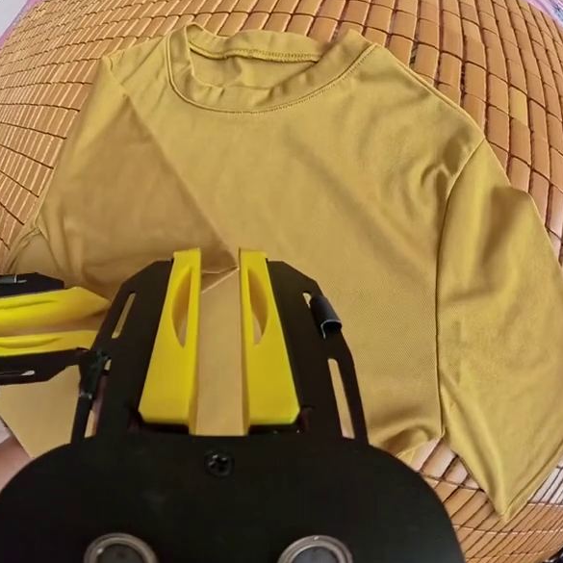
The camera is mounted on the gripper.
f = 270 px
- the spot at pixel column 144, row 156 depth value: 0.173 m.
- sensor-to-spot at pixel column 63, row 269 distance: 0.177 m.
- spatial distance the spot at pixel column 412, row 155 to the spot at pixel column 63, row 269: 0.275 m.
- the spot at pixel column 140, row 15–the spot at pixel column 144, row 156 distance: 0.213 m.
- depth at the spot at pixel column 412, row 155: 0.147 m.
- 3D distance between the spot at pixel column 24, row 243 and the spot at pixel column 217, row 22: 0.292 m.
